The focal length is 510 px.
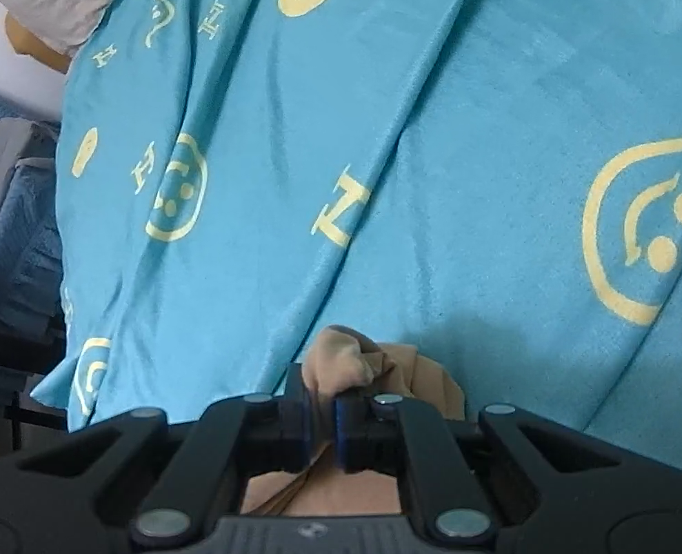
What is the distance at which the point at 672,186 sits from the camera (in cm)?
15.6

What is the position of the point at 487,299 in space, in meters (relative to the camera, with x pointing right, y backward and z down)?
(0.057, -0.197, 0.009)

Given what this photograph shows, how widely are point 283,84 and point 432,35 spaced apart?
118 millimetres

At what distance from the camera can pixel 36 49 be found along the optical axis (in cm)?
86.3

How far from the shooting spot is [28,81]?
1027 mm

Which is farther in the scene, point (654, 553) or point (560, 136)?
point (560, 136)

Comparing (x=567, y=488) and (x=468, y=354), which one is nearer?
(x=567, y=488)

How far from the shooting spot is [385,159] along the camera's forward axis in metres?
0.25

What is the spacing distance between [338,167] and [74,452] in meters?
0.22

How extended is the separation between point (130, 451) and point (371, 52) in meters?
0.27

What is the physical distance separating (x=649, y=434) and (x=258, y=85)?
324 millimetres

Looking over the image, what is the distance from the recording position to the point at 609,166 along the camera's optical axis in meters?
0.18

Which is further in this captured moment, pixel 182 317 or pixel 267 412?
pixel 182 317

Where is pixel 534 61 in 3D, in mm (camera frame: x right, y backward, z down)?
(93, -217, -101)

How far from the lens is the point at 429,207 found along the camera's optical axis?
8.99 inches

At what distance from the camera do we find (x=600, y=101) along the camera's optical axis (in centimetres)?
19.0

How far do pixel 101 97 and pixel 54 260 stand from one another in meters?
0.51

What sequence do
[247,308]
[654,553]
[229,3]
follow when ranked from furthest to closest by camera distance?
[229,3] > [247,308] > [654,553]

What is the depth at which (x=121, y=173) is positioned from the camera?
1.541ft

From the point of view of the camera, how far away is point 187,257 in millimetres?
333

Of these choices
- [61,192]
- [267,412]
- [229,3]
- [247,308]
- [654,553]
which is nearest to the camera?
[654,553]

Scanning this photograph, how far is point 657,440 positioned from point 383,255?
5.71 inches

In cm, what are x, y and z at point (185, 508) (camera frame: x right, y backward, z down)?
(-2.0, -6.0, 3.0)
